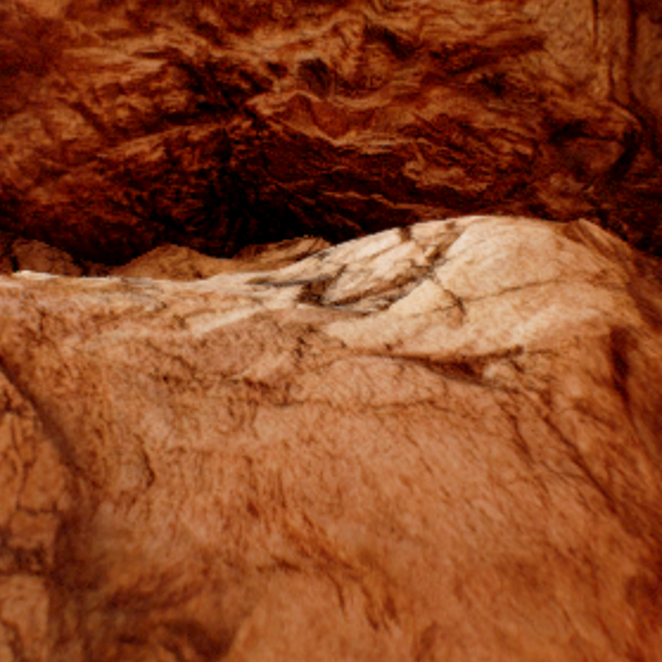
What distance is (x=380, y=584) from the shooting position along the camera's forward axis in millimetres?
4615

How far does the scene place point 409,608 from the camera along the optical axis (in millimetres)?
4523

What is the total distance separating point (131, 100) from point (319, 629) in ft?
53.9

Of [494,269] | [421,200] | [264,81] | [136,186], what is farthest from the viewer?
[136,186]

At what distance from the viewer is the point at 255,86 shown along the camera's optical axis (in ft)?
56.2

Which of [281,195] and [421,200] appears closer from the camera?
[421,200]

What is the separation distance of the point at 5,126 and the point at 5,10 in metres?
3.62

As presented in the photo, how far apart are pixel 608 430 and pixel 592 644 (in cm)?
167

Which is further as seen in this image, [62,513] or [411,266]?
[411,266]

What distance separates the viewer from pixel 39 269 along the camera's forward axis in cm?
2134

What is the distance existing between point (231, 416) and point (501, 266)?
3.32 m

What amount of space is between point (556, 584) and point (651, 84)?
13.4m

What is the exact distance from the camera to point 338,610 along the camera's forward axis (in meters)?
4.51

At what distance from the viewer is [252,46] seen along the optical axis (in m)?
16.2

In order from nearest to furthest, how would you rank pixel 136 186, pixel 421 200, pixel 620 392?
pixel 620 392 → pixel 421 200 → pixel 136 186

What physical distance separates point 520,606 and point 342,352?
2.30 metres

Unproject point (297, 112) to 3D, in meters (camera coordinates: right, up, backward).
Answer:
(-0.80, 5.17, -17.39)

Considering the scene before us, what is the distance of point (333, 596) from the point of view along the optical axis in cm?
456

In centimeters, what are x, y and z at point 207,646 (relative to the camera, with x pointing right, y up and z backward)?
(-69, -172, -438)

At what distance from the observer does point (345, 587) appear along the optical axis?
4.60m

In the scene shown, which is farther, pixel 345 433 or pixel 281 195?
pixel 281 195

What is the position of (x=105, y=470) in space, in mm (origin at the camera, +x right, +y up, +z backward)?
(-1520, -915, -5174)

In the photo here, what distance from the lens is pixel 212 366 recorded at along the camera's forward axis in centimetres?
585
